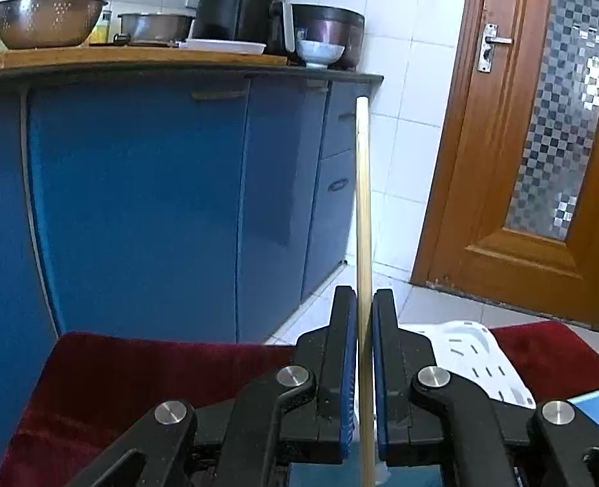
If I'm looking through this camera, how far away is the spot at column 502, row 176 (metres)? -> 1.286
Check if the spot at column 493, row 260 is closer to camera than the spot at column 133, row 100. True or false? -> false
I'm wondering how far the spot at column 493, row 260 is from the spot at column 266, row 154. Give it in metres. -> 1.000
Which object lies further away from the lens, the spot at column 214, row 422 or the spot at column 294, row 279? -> spot at column 294, row 279
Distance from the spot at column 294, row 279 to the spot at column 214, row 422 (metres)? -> 1.186
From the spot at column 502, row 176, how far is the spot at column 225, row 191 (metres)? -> 1.020
